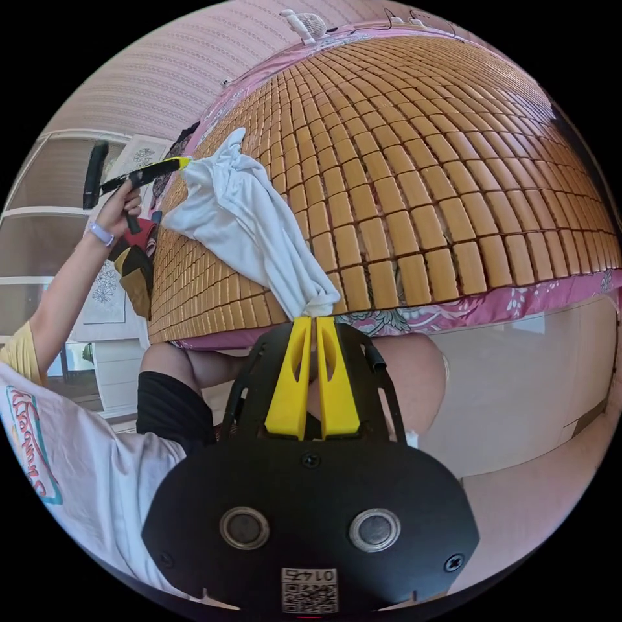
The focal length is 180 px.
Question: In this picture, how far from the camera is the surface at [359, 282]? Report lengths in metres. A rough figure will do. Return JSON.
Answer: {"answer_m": 0.15}

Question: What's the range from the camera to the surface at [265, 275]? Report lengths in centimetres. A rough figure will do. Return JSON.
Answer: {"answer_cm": 19}

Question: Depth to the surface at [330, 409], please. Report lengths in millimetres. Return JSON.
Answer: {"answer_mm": 63}

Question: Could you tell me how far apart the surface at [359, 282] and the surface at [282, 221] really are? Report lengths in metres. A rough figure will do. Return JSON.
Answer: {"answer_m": 0.11}

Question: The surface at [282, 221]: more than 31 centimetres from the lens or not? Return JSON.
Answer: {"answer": false}

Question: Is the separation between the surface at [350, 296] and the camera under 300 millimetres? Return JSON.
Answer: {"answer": true}

